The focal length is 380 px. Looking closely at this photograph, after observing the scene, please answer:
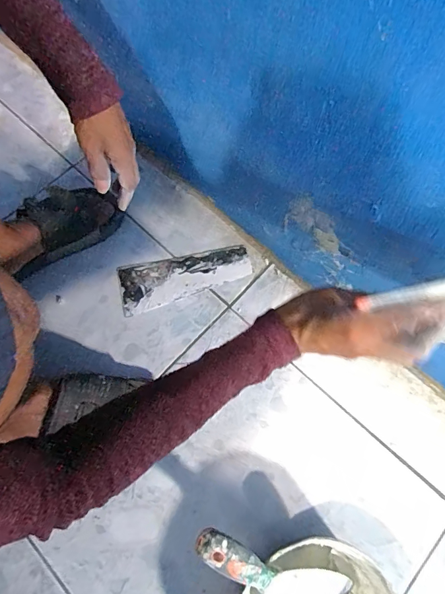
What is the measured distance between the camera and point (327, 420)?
0.527 meters

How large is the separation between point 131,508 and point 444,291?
0.454m

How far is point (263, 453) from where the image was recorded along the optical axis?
51.6 centimetres

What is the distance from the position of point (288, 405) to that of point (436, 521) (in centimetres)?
22.7

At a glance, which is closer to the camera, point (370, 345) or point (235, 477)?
point (370, 345)

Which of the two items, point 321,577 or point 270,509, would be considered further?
point 270,509

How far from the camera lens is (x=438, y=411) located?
20.50 inches

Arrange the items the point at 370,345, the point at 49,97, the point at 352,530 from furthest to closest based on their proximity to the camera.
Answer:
the point at 49,97 > the point at 352,530 > the point at 370,345

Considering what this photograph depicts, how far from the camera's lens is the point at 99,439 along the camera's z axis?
335 mm

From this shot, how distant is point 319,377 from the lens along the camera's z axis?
545 millimetres

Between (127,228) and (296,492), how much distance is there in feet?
1.570

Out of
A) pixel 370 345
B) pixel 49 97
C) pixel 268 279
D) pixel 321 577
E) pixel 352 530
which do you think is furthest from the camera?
pixel 49 97

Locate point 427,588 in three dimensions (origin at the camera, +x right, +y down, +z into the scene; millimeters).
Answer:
(247, 349, 462)

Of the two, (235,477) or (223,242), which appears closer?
(235,477)

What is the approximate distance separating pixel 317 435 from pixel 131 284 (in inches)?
14.08

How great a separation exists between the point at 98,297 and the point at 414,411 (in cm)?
50.0

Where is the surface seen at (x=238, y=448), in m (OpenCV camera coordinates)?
(0.023, 0.204, 0.521)

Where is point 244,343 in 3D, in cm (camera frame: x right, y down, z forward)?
(2.1, 4.2, 34.9)

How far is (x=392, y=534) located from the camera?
47.8cm

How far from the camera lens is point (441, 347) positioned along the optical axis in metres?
0.437

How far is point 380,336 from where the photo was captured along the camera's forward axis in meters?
0.316

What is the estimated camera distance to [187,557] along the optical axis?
1.584 ft

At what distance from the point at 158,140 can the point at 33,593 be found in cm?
62.0
